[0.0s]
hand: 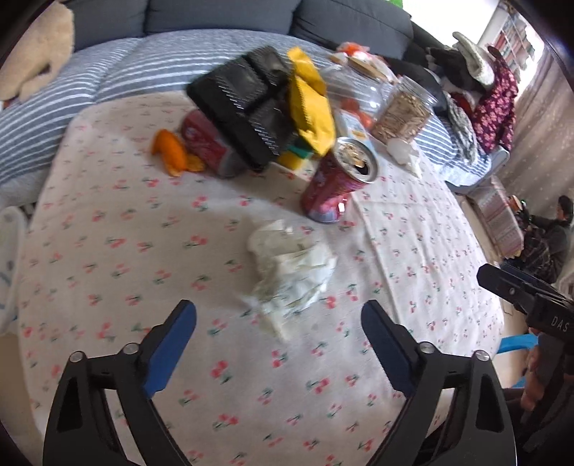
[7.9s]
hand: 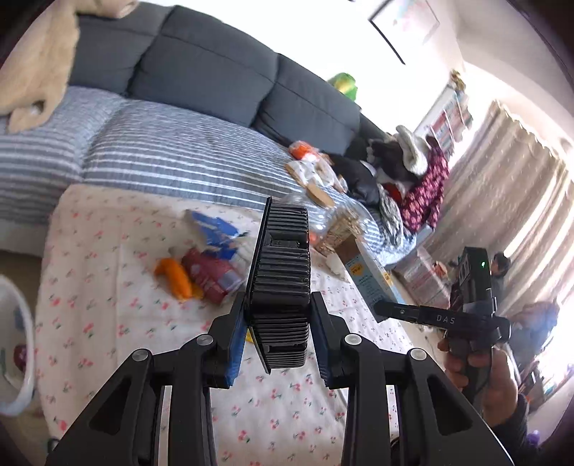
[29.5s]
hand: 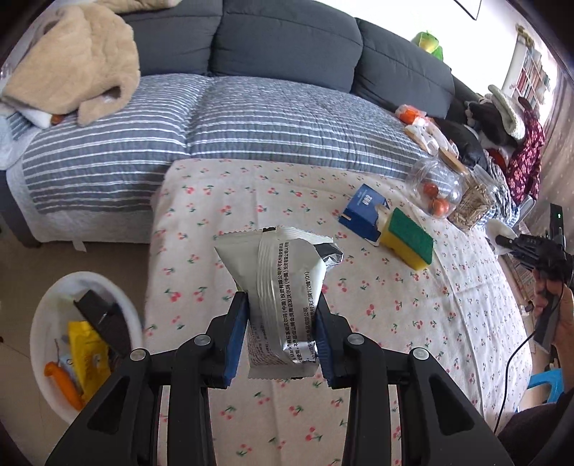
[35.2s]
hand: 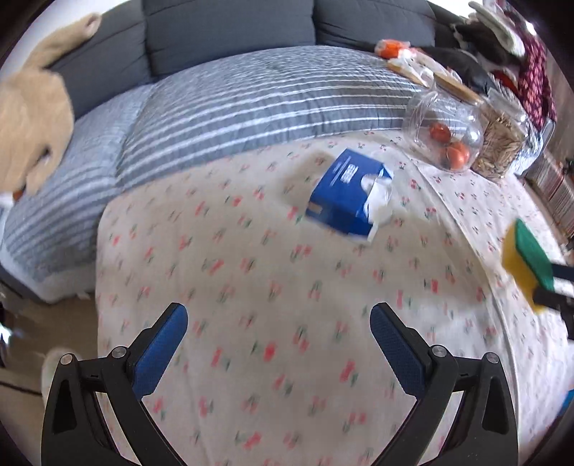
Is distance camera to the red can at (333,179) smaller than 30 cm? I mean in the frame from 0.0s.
Yes.
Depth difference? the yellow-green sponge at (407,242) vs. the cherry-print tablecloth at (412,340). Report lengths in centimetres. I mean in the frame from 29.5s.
5.7
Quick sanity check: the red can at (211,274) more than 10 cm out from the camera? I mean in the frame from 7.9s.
Yes.
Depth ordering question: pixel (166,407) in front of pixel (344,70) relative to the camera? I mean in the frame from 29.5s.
Yes.
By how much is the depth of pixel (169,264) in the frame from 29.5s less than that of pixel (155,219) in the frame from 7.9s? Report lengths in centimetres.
12.2
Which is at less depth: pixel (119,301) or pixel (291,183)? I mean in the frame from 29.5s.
pixel (119,301)
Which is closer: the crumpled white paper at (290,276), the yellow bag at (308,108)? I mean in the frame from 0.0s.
crumpled white paper
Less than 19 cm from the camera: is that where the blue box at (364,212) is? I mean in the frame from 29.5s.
No.
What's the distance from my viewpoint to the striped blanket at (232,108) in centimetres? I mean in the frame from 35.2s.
26.5
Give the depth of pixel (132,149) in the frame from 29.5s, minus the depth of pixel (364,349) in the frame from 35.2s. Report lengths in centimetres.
15.0
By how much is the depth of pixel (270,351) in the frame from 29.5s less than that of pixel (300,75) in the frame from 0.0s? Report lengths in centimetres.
6.5
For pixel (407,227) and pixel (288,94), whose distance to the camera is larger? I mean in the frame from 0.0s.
pixel (407,227)
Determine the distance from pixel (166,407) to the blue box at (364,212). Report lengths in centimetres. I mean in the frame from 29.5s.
32.3
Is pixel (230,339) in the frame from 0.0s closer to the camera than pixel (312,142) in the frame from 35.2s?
Yes.
